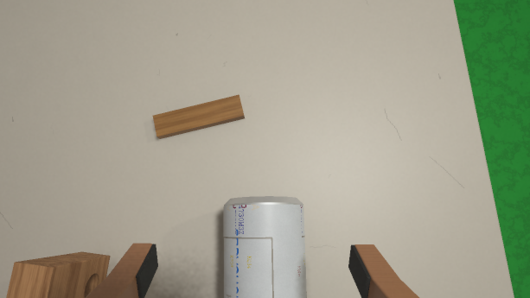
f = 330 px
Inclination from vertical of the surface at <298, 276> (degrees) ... 37
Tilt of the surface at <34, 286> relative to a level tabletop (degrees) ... 0
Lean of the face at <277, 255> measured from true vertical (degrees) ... 73
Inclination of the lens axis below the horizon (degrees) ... 77
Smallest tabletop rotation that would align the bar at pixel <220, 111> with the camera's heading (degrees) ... 79
